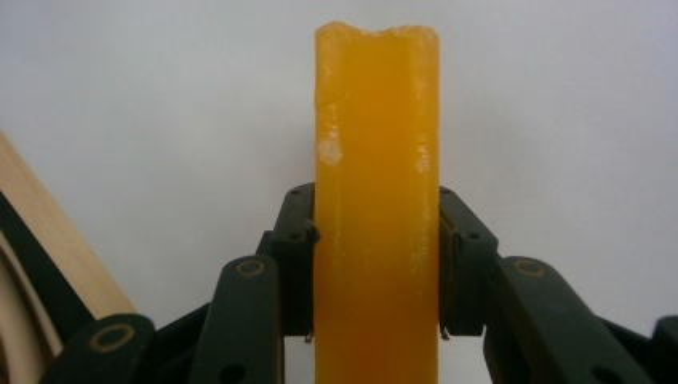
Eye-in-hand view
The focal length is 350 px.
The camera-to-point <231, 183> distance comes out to 18.5 cm.
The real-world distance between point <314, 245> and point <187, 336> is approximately 3.0 cm.
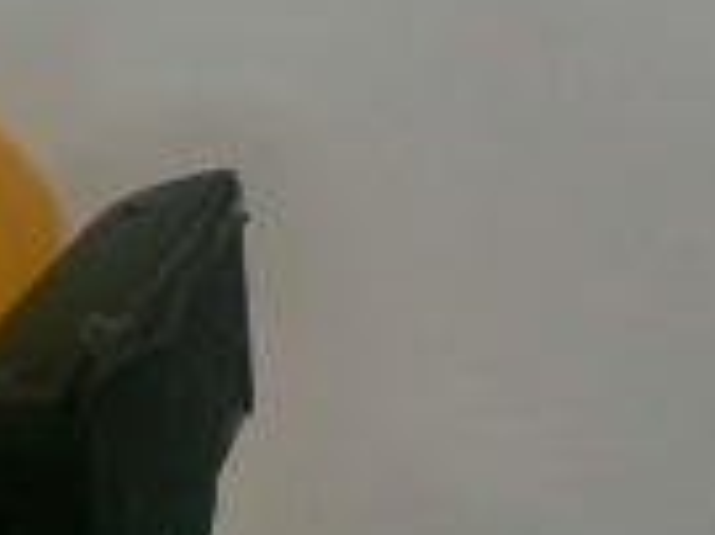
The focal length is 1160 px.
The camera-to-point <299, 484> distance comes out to 19.8 cm.
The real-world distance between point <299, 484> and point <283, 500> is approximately 0.4 cm.
